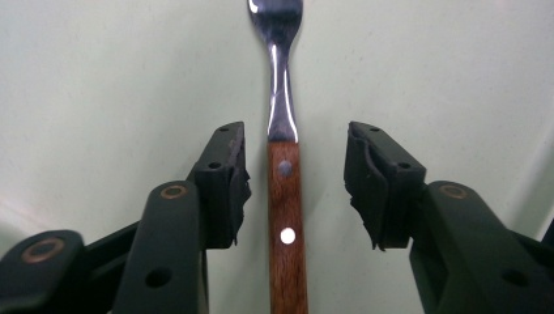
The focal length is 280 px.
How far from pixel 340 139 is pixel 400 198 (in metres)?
0.054

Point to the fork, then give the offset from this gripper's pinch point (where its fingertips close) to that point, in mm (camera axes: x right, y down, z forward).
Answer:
[285,162], offset (-1, 7, 11)

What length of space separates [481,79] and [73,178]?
19.0 centimetres

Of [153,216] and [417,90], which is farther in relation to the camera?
[417,90]

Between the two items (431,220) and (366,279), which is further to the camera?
(366,279)

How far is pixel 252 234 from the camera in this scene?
12.4cm

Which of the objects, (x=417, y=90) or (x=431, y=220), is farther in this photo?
(x=417, y=90)

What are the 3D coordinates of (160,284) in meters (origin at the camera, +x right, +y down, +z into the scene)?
(-0.021, 0.023, 0.051)

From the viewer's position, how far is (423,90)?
13.2cm

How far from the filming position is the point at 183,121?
12.3 cm

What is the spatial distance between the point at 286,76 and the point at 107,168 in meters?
0.086

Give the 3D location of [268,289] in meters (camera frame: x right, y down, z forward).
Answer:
(-0.004, 0.058, 0.124)

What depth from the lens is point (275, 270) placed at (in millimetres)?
112

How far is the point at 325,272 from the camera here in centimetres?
12.6

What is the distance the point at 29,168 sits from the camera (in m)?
0.117

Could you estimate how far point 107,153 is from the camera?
4.71 inches

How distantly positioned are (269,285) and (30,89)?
0.421 ft

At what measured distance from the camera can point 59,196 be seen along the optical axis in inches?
4.63
